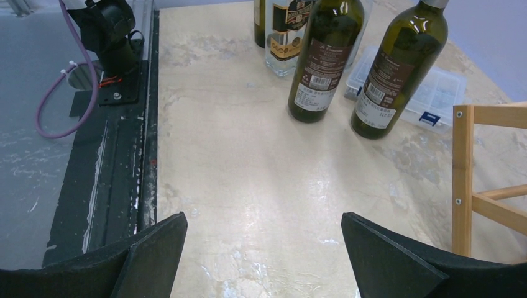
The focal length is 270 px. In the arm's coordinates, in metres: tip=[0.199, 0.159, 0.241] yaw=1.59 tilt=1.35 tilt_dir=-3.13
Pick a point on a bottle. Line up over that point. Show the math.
Bottle: pixel (414, 40)
Where the gripper would land: (258, 289)
Gap right in the image ~ 0.185 m
Gap up in the image ~ 0.245 m
Image right, in the arm's axes = (cos(yaw), sin(yaw)) = (cos(1.59), sin(1.59)) = (-0.019, 1.000)
Image up, in the arm's axes = (-sin(yaw), cos(yaw)) = (-1.000, -0.019)
Move = gap right * image right + gap up * image up = 0.185 * (-0.019, 1.000) + 0.245 * (-1.000, -0.019) = (-0.249, 0.180) m
New position = tip + move = (0.199, 0.159) + (-0.249, 0.180) = (-0.050, 0.339) m
Length of the move = sqrt((-0.249)**2 + 0.180**2) = 0.307 m
Lined up before moving (within 0.02 m)? 0.307 >= 0.02, so no
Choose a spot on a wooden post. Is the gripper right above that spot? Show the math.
Wooden post: pixel (463, 111)
Where the gripper would land: (258, 289)
Gap right in the image ~ 0.224 m
Gap up in the image ~ 0.153 m
Image right, in the arm's axes = (cos(yaw), sin(yaw)) = (cos(1.59), sin(1.59)) = (-0.019, 1.000)
Image up, in the arm's axes = (-sin(yaw), cos(yaw)) = (-1.000, -0.019)
Move = gap right * image right + gap up * image up = 0.224 * (-0.019, 1.000) + 0.153 * (-1.000, -0.019) = (-0.157, 0.221) m
New position = tip + move = (0.199, 0.159) + (-0.157, 0.221) = (0.042, 0.380) m
Length of the move = sqrt((-0.157)**2 + 0.221**2) = 0.271 m
Lined up (within 0.02 m)? 0.271 >= 0.02, so no
